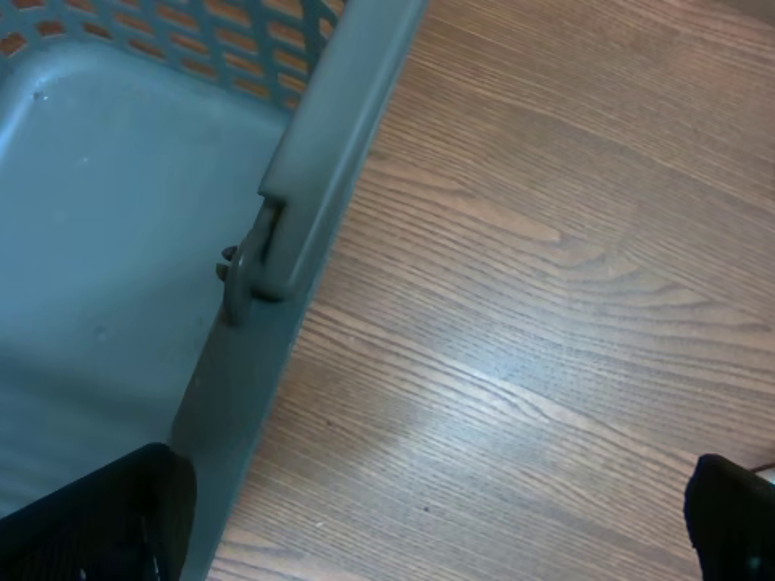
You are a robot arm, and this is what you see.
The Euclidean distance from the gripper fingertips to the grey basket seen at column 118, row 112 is 400 mm.
